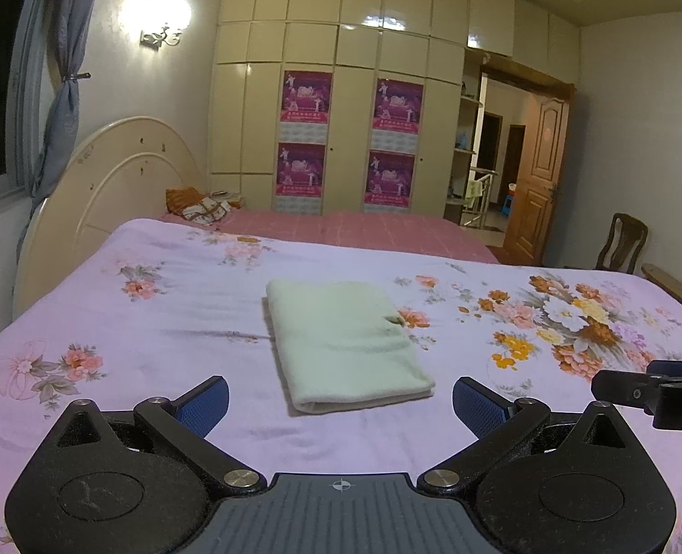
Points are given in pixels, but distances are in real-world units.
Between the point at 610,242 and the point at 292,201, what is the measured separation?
2750 millimetres

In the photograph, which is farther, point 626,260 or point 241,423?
point 626,260

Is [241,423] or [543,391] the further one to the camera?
[543,391]

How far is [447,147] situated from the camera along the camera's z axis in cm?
277.6

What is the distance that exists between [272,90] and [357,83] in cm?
68.4

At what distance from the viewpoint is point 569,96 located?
2.363 m

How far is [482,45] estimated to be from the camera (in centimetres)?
230.3

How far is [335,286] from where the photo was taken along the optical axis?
62.1 centimetres

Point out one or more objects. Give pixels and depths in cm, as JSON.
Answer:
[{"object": "bed", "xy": [159, 329], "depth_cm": 47.2}, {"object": "pale green cloth", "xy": [344, 341], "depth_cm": 49.7}]

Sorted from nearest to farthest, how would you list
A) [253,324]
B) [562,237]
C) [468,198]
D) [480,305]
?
[253,324], [480,305], [562,237], [468,198]

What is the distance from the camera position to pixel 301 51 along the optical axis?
2.329 metres

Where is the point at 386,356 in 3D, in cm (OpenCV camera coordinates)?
(6.7, 11.5, 48.5)

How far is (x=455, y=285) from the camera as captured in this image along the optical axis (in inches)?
29.39

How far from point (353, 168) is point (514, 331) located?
8.048 ft

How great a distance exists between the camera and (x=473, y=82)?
9.087 ft

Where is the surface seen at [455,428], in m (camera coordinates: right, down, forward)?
(0.138, 0.181, 0.367)

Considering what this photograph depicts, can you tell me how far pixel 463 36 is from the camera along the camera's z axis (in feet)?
7.533

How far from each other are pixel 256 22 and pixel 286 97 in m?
0.749
